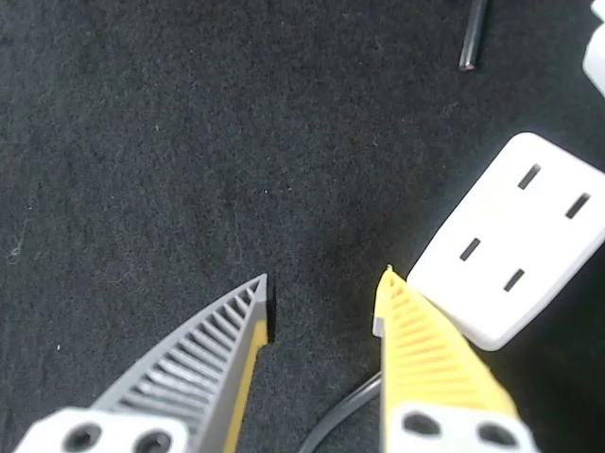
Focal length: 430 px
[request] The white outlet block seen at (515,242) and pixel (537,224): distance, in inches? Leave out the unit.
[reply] 0.2
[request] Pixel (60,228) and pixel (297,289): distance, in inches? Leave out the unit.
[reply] 3.6
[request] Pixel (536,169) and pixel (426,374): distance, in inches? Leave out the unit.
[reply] 1.8
